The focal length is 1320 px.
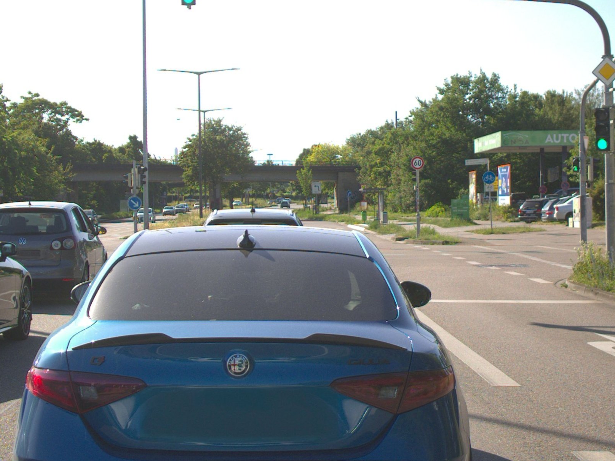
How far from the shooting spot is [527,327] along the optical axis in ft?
55.5

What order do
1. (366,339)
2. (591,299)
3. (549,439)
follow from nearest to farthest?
(366,339), (549,439), (591,299)

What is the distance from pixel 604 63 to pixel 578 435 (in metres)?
16.7

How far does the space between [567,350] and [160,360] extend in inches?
404

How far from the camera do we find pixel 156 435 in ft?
15.3

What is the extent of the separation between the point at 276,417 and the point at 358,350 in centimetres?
40

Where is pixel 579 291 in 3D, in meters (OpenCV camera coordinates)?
(4.86, 1.08, 23.54)

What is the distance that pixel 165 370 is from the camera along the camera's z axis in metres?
4.67

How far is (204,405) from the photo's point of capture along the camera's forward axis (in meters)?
4.68

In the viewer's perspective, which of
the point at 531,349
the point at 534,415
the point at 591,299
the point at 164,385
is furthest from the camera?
the point at 591,299

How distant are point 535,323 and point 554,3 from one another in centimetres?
886

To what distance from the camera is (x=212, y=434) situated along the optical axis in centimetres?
467

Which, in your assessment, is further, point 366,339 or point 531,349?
point 531,349

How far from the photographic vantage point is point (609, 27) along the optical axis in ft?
80.5

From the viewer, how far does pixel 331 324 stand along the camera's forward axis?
15.9ft

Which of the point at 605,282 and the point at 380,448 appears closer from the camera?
the point at 380,448

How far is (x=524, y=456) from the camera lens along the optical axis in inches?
318

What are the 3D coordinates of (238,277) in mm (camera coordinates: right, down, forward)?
(-267, 181, 5073)

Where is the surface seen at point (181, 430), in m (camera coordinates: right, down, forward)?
(-0.44, 0.70, 4.65)

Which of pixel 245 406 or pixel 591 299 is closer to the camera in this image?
pixel 245 406

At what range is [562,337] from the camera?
15712mm

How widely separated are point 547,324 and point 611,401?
7034mm

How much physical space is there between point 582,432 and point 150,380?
5058mm
